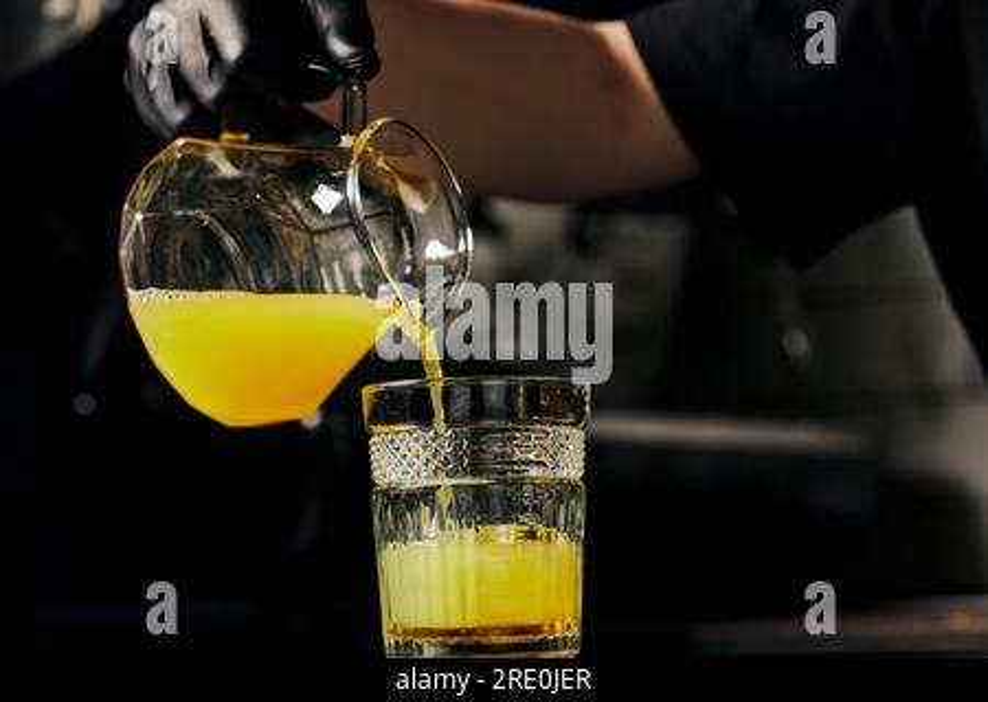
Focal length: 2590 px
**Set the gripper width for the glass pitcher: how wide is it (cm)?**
9.8 centimetres

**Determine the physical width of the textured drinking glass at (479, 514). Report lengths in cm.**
7.5 centimetres

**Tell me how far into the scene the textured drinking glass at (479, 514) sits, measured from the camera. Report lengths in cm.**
92.6 centimetres

